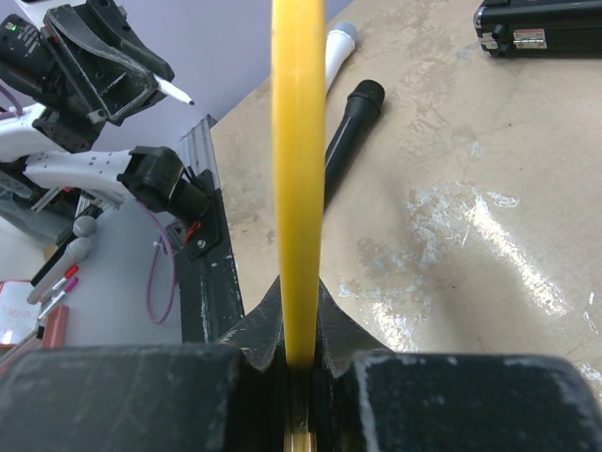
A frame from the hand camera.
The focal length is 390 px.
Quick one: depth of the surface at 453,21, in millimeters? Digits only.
538
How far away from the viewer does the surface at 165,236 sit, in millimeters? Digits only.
697
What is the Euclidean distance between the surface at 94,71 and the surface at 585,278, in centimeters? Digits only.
44.4
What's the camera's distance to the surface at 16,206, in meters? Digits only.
1.795
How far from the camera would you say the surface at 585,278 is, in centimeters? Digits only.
29.6
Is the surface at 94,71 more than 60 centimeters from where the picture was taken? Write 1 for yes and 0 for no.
0
